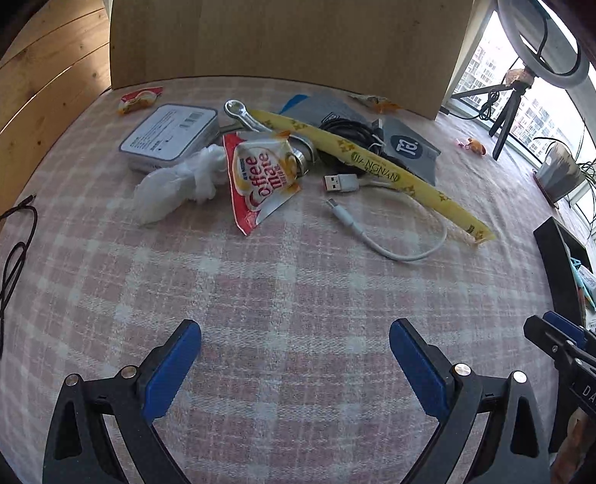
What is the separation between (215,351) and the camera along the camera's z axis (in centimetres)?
10.9

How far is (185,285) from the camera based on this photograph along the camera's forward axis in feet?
0.41

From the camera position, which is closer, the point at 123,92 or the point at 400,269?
the point at 400,269

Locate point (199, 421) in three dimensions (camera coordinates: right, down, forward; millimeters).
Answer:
(-51, 92, 88)

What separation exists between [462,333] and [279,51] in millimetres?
379

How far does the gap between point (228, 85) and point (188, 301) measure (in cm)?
27.7

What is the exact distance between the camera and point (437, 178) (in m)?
0.22

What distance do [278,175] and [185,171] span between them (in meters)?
0.06

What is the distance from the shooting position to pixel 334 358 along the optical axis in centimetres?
11.7

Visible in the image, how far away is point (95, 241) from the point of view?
0.12 metres

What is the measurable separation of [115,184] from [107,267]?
0.08 meters

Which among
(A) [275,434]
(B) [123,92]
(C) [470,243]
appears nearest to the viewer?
(A) [275,434]

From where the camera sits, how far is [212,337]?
113 mm

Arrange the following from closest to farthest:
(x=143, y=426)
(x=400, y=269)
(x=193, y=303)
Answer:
(x=143, y=426), (x=193, y=303), (x=400, y=269)

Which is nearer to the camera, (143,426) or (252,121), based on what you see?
(143,426)

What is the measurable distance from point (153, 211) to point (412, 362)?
16.4cm

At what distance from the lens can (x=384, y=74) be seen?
261 mm

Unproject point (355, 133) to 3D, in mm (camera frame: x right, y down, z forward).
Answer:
(52, -98, 192)

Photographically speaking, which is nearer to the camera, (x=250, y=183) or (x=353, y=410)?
(x=353, y=410)

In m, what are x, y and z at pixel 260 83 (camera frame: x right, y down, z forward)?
(-0.050, -0.215, 0.264)

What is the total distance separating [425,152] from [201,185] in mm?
222

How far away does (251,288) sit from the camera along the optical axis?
13.0 centimetres

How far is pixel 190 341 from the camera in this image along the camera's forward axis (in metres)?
0.09
